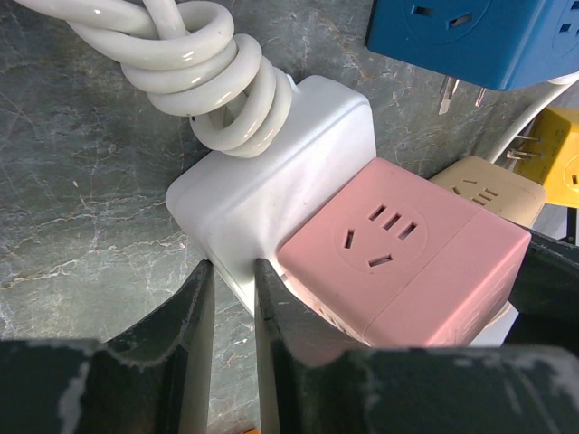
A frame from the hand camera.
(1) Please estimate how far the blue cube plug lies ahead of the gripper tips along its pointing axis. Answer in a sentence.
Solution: In the gripper's forward direction, the gap from the tips to the blue cube plug measures 1.4 in.
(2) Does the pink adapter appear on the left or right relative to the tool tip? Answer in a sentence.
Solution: Horizontally, the pink adapter is offset from the gripper to the right.
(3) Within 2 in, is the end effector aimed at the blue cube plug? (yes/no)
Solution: No.
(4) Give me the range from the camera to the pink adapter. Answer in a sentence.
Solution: From the viewpoint of this photo, the pink adapter is 5.0 in away.
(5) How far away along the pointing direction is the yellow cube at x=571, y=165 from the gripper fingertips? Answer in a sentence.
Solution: The axial distance from the jaws to the yellow cube at x=571, y=165 is 4.6 in.
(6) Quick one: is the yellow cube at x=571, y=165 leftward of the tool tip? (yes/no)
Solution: No.
